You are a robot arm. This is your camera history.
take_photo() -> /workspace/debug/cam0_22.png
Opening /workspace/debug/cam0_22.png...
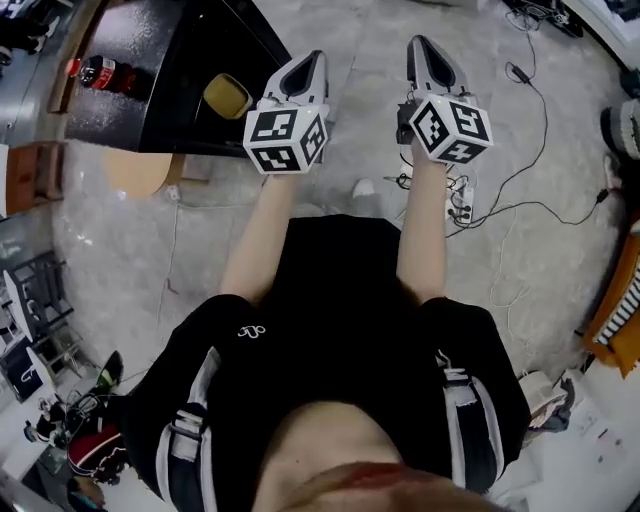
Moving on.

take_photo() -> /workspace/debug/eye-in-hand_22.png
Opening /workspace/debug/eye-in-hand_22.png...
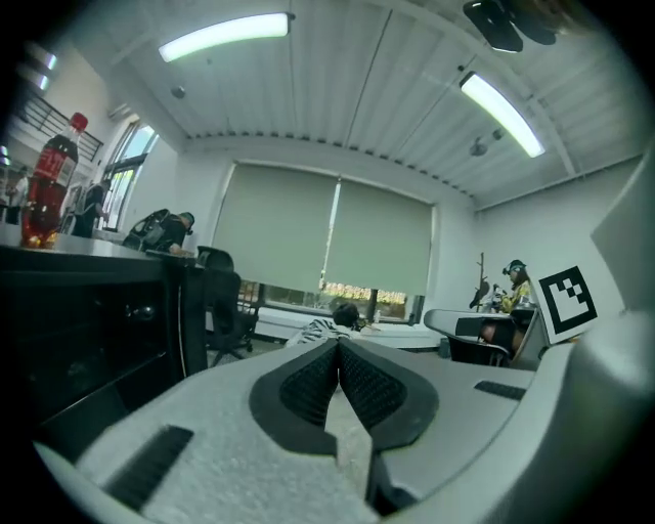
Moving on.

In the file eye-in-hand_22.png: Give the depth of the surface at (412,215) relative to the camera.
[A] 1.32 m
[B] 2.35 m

B

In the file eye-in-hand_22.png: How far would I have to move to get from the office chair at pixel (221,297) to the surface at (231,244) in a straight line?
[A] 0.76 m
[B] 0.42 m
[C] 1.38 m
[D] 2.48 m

C

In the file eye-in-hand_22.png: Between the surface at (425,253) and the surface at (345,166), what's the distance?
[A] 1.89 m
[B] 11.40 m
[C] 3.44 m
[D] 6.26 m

A

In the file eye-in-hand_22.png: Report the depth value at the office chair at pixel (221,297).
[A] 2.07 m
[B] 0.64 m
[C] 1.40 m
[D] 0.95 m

D

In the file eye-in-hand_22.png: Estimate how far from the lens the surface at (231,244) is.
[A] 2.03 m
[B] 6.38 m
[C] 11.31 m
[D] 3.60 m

A

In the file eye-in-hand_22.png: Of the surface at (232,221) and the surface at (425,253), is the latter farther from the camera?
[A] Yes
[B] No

A

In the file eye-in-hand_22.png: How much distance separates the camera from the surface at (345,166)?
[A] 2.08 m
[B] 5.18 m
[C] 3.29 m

A

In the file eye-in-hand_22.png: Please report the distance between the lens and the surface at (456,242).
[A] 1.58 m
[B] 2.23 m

B

